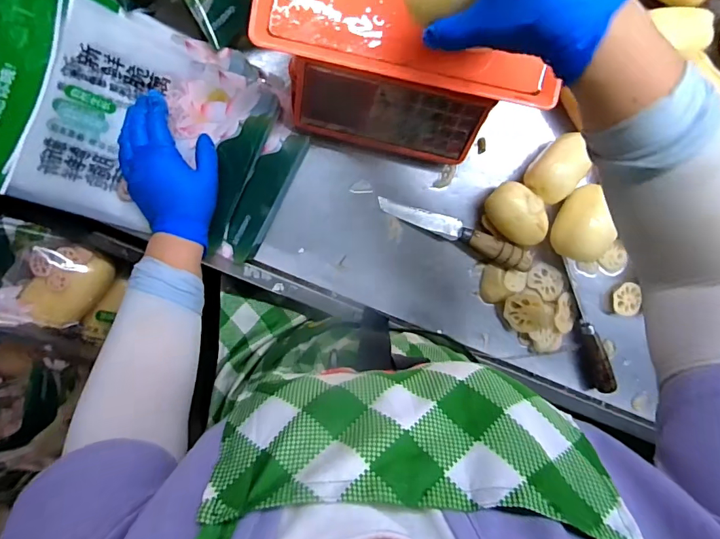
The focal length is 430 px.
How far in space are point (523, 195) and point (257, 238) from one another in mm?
325

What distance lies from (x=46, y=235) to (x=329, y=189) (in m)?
0.344

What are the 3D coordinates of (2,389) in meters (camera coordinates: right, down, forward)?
(-0.480, 0.161, 0.582)

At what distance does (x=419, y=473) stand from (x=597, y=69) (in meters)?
0.258

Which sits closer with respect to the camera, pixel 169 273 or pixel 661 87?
pixel 661 87

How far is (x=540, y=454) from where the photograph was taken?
239 mm

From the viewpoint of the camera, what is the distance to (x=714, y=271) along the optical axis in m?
0.285

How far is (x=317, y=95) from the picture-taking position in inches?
23.73

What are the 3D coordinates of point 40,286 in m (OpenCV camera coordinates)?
(-0.391, 0.020, 0.531)

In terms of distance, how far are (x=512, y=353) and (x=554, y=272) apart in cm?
12.3

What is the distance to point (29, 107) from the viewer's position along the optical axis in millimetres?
479

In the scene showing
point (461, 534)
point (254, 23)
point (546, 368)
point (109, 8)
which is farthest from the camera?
point (546, 368)

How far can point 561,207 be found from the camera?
54.9 cm

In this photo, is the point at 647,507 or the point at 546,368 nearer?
the point at 647,507

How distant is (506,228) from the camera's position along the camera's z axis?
53.1 cm

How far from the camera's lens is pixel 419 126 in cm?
48.3

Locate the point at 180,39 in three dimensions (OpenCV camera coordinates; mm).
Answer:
(-202, -259, 488)

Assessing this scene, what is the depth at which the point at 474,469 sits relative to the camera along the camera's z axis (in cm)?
23.4

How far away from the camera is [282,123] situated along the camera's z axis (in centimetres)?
50.9

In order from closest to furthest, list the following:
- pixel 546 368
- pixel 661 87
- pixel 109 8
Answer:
pixel 661 87 → pixel 109 8 → pixel 546 368

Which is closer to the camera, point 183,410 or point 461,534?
point 461,534

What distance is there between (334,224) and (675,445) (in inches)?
15.74

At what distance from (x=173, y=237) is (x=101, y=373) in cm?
14.7
